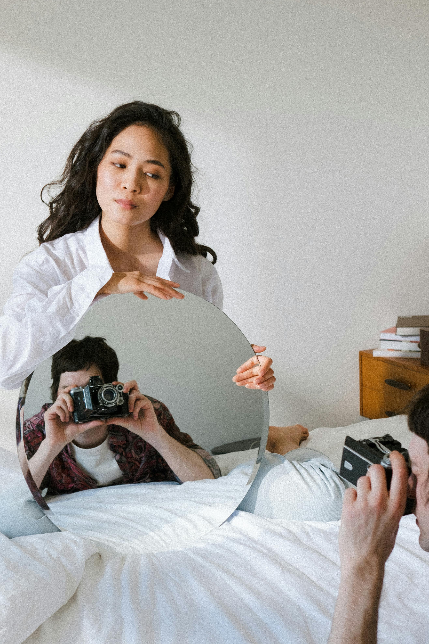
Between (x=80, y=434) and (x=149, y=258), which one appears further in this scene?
(x=149, y=258)

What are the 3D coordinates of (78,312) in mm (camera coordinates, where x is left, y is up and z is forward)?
(264, 17, 1482)

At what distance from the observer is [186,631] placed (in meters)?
1.15

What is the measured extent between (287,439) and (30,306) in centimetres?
77

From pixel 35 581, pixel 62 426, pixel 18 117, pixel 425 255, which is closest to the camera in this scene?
pixel 35 581

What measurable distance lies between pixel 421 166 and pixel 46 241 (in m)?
1.89

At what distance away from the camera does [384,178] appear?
122 inches

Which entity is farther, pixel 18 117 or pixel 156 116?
pixel 18 117

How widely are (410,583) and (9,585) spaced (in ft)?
2.25

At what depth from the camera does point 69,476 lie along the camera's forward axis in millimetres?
1476

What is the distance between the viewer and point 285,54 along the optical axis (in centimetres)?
291

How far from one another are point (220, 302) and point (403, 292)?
153cm

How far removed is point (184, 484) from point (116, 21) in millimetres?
1837

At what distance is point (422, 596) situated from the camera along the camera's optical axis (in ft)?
4.16

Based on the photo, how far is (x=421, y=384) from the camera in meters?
2.75

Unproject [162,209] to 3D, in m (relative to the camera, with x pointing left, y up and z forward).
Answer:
(0.12, 0.25, 1.73)

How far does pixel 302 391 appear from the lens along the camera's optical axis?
309 centimetres

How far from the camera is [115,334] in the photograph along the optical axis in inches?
58.4

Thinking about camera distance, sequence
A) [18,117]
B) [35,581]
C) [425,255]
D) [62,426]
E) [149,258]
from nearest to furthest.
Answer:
1. [35,581]
2. [62,426]
3. [149,258]
4. [18,117]
5. [425,255]

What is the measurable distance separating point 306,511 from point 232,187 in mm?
1582

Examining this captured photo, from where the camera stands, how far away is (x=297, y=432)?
2.04 meters

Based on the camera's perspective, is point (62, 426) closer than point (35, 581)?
No

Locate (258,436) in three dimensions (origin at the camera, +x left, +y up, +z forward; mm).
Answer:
(-91, -239, 1574)
